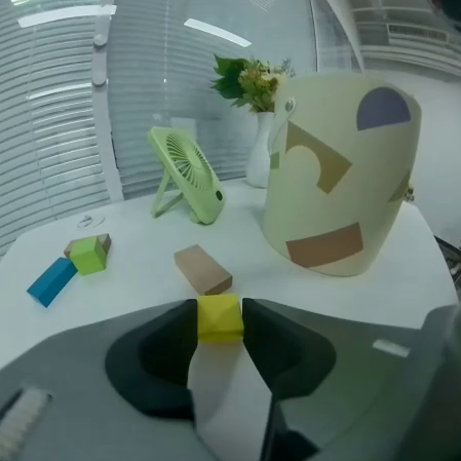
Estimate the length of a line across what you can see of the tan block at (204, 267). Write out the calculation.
True size ≈ 3.3 cm
Endpoints: (190, 282), (214, 258)
Apparent size = sqrt((214 - 190)^2 + (282 - 258)^2) = 34 px
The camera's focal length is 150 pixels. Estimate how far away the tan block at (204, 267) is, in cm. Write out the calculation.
Depth = focal length * true size / apparent size = 150 * 3.3 / 34 = 14.6 cm
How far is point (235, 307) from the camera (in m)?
0.101
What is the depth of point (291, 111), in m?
0.118
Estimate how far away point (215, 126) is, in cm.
44.2
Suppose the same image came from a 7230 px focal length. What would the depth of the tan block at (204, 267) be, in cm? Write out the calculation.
Depth = focal length * true size / apparent size = 7230 * 3.3 / 34 = 701.7 cm
